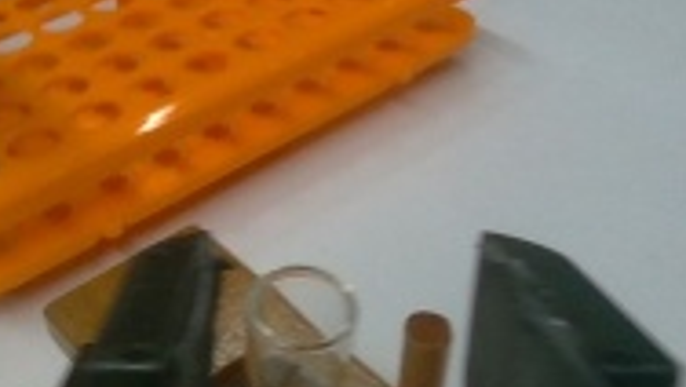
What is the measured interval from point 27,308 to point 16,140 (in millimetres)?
55

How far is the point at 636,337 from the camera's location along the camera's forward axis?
78 millimetres

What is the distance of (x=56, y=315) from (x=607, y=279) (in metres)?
0.185

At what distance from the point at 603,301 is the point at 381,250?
0.614 feet

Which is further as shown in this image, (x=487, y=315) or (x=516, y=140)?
(x=516, y=140)

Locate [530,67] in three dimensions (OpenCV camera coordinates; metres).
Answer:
(0.080, -0.054, 0.359)

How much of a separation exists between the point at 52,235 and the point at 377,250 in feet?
0.354

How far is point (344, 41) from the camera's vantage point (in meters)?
0.297

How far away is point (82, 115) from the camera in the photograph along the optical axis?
0.262m

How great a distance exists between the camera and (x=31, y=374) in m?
0.232

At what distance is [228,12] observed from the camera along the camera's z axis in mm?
308

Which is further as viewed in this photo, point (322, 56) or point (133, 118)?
point (322, 56)

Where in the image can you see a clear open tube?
[297,370]

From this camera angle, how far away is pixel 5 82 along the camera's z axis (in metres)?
0.275

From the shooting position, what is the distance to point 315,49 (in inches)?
11.31

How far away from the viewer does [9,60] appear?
0.286 m

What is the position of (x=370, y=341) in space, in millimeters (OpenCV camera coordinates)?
(8, 46, 242)

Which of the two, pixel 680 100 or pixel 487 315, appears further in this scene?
pixel 680 100
